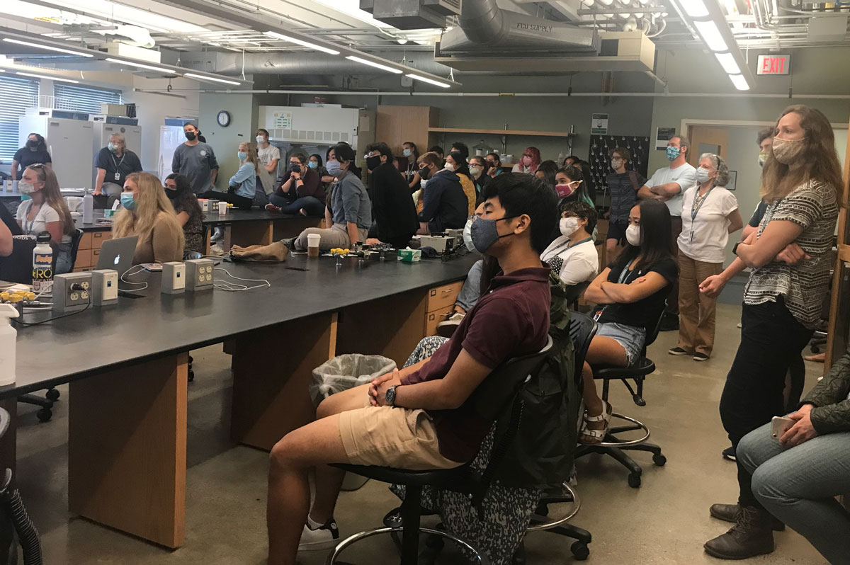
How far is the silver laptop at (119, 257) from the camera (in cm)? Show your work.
Edge pixels: (131, 236), (120, 278)
True size ≈ 20.1 cm
Size in pixels = sqrt((131 - 120)^2 + (278 - 236)^2) = 43 px
Focal length ≈ 740 px
Depth = focal length * true size / size in pixels = 740 * 20.1 / 43 = 345.9 cm
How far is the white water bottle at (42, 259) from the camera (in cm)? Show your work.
Edge pixels: (43, 231), (42, 293)
True size ≈ 26.1 cm
Size in pixels = sqrt((43 - 42)^2 + (293 - 231)^2) = 62 px
Depth = focal length * true size / size in pixels = 740 * 26.1 / 62 = 311.5 cm
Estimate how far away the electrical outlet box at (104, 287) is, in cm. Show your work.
Edge pixels: (103, 269), (103, 305)
True size ≈ 14.0 cm
Size in pixels = 305 - 269 = 36 px
Depth = focal length * true size / size in pixels = 740 * 14.0 / 36 = 287.8 cm
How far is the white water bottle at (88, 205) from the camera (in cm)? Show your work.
Edge pixels: (87, 191), (87, 224)
True size ≈ 26.3 cm
Size in pixels = 224 - 191 = 33 px
Depth = focal length * true size / size in pixels = 740 * 26.3 / 33 = 589.8 cm
